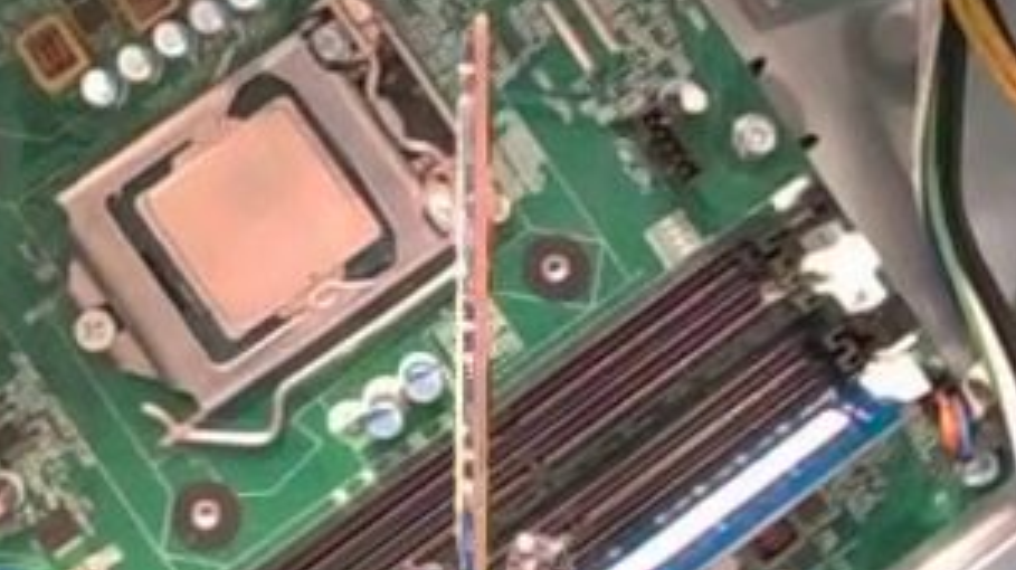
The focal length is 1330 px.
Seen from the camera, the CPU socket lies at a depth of 229 millimetres.
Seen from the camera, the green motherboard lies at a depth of 228 millimetres.
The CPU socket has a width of 70 millimetres.
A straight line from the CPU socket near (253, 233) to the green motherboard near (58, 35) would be 48 millimetres long.
